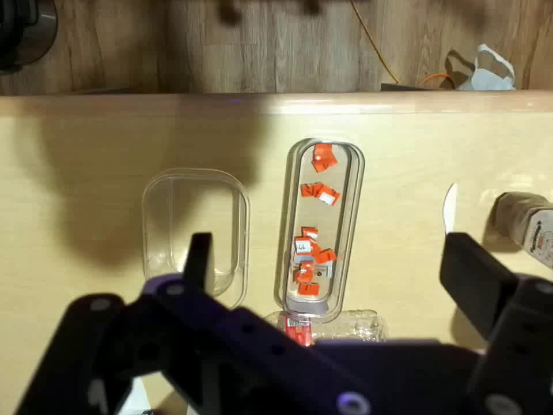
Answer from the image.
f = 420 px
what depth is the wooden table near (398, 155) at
Around 574 mm.

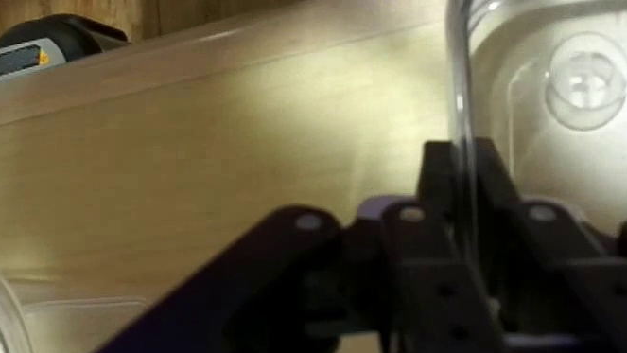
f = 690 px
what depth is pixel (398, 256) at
Around 114 mm.

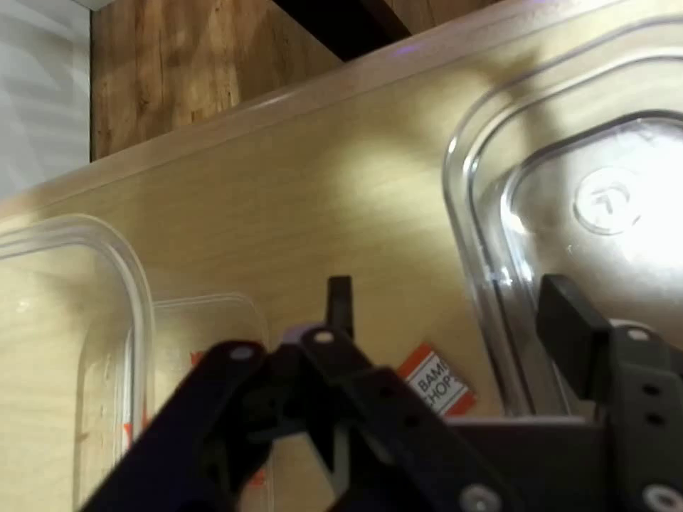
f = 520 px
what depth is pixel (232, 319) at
Around 254 mm.

